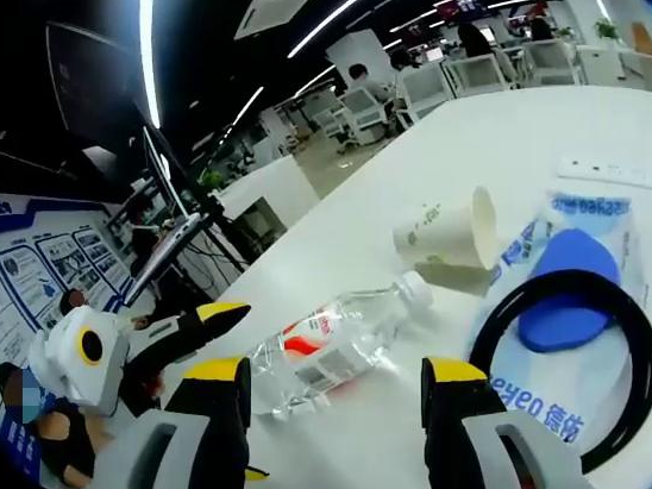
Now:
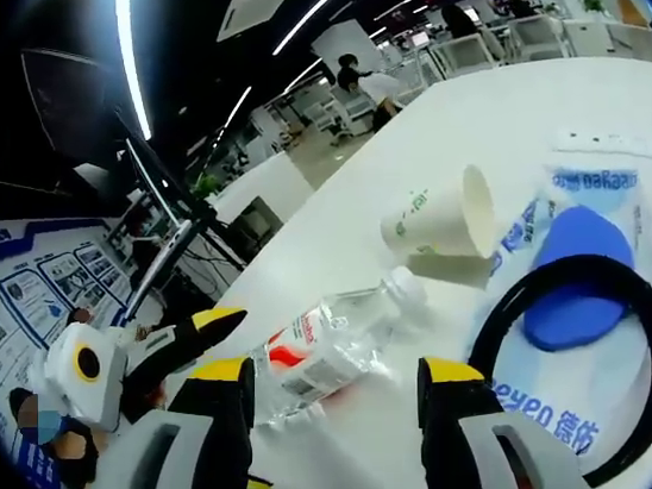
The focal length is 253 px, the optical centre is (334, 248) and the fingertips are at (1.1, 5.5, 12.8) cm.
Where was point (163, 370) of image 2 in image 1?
[164, 359]
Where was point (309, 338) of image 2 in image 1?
[326, 329]
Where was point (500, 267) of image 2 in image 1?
[499, 278]
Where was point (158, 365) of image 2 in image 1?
[160, 354]
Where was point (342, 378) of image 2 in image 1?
[351, 370]
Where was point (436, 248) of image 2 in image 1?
[443, 257]
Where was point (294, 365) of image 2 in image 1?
[309, 354]
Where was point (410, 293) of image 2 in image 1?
[420, 296]
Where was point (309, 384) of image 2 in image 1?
[321, 373]
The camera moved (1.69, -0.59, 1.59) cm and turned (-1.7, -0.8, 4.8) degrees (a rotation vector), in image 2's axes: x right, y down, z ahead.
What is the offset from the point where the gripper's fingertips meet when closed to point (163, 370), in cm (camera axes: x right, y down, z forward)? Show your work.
Same point in image 1: (164, 359)
Lens distortion: too large to triangulate
Depth ≈ 16.8 cm
Right of the camera ≈ -15.4 cm
Down from the camera ≈ 11.0 cm
From the fingertips = (right, down, depth) - fingertips = (-15.4, 11.0, 16.8) - (1.1, 5.5, 12.8) = (-16.5, 5.5, 4.0) cm
Between the fingers? no
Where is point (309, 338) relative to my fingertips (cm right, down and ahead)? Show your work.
Same point in image 1: (326, 329)
Lens distortion: small
With the camera's turn undone = (326, 329) rotated by (1.7, 0.8, -4.8) degrees = (336, 321)
Parallax in x = 336 - 309 = 27 px
Pixels from centre = 336 - 334 = 2 px
Depth = (focal length · move right - pixels from centre · move ahead) / parallax = (253 · 1.69 - 2 · 1.59) / 27 = (427.57 - 3.18) / 27 = 424.39 / 27 = 15.7 cm
Right of the camera ≈ -1.6 cm
Down from the camera ≈ 5.9 cm
From the fingertips = (right, down, depth) - fingertips = (-1.6, 5.9, 15.7) - (1.1, 5.5, 12.8) = (-2.7, 0.4, 2.9) cm
Between the fingers? no
